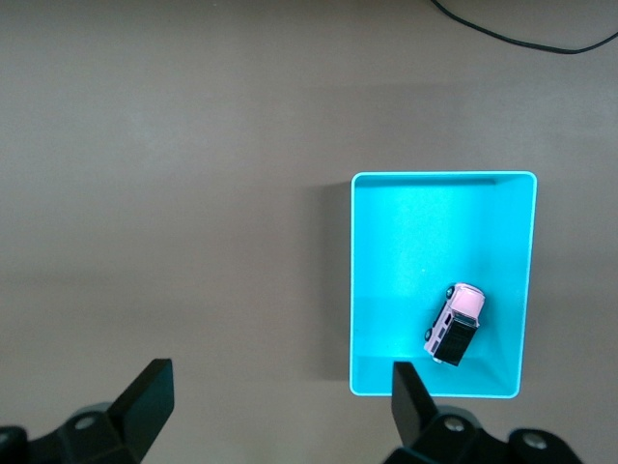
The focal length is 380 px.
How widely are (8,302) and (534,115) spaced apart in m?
0.96

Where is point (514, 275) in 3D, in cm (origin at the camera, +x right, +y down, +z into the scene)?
(29.6, 6.2, 54.1)

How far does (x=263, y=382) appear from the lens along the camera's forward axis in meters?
0.67

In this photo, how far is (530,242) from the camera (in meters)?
0.51

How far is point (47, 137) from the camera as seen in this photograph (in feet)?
2.07

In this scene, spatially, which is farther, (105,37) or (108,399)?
(108,399)

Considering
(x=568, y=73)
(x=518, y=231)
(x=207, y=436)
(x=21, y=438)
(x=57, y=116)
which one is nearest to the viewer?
(x=21, y=438)

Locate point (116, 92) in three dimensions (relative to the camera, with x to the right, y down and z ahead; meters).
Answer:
(-0.323, -0.234, 0.613)

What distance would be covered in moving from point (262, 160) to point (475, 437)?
0.56 meters

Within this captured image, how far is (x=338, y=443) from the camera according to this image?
0.67m

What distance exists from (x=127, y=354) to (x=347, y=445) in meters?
0.43

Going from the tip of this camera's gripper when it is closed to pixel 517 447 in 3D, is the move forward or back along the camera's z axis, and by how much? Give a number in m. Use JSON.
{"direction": "back", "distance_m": 0.069}

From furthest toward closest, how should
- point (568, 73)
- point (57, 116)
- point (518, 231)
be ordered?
point (57, 116)
point (568, 73)
point (518, 231)

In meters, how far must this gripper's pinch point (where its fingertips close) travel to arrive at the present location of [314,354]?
0.51

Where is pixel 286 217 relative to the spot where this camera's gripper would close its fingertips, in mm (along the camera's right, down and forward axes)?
(-31, -88, 461)

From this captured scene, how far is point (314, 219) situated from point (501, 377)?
0.38 metres

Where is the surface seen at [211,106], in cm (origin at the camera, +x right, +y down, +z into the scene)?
(-16.2, -20.7, 60.7)

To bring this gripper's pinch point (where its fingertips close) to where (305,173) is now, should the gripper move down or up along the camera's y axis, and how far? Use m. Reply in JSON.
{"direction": "up", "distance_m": 0.158}

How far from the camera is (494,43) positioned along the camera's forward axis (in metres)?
0.57

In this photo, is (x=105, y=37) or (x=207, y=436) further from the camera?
(x=207, y=436)

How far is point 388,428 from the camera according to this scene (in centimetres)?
66.3

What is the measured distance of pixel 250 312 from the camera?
2.134 feet

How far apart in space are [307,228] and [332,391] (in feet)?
0.97

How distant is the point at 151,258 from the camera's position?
648 mm

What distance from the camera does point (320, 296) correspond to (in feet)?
2.10

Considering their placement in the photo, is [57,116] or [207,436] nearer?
[57,116]

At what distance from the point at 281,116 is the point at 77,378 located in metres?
0.60
